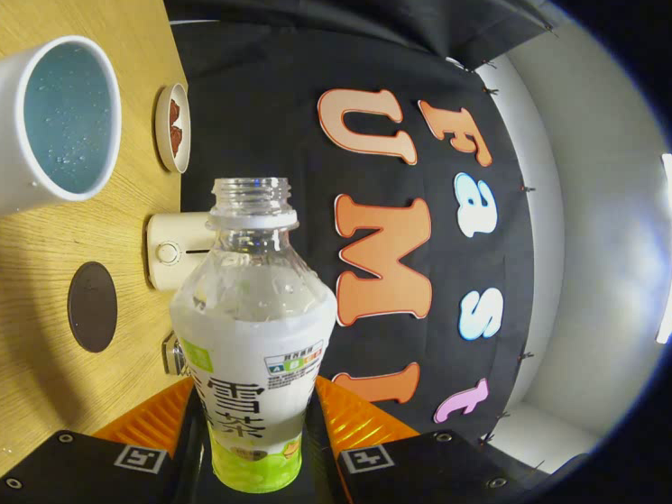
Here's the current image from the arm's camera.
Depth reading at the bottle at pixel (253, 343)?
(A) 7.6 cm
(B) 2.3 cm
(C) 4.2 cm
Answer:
A
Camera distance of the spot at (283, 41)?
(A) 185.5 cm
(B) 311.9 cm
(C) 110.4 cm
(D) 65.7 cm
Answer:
D
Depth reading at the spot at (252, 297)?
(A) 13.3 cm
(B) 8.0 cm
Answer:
B
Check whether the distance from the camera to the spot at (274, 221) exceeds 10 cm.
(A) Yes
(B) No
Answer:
B
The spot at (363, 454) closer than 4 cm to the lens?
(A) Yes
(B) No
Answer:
B
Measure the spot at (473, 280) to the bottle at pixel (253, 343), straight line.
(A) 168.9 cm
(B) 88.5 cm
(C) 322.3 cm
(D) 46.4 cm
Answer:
B
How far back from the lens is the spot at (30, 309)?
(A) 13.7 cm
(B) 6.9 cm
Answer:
A
